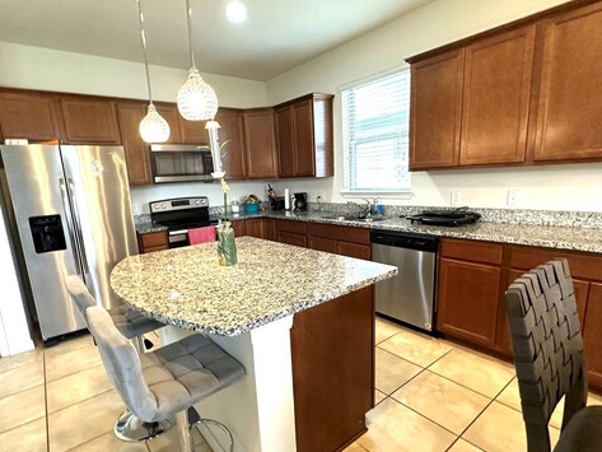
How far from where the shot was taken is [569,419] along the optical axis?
116 centimetres

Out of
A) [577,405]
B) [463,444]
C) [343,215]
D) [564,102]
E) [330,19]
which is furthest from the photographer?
[343,215]

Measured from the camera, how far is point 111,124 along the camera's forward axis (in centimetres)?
341

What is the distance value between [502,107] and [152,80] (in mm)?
3620

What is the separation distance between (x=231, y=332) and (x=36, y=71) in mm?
3808

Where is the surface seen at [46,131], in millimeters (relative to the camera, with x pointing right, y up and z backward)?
(-2466, 901, -3047)

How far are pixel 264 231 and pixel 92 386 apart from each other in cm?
259

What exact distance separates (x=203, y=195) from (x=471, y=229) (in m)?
3.24

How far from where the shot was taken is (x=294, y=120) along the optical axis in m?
4.11

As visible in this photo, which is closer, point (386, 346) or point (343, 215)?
point (386, 346)

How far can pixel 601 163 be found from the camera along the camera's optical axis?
2.24 m

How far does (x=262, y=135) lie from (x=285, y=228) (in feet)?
4.39

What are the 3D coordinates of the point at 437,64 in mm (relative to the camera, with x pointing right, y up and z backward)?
(1059, 1264, -2701)

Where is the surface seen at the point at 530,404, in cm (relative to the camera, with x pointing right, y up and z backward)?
(61, -48, -88)

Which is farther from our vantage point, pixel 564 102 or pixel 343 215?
pixel 343 215

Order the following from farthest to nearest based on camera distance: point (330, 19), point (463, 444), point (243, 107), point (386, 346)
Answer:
point (243, 107) → point (330, 19) → point (386, 346) → point (463, 444)

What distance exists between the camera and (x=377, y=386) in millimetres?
2097

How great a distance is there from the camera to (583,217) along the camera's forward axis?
2321mm

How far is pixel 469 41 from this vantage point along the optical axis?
8.23 ft

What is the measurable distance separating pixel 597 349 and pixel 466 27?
8.16 feet

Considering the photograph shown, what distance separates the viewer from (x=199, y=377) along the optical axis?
1113 mm

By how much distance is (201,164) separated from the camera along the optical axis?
399cm
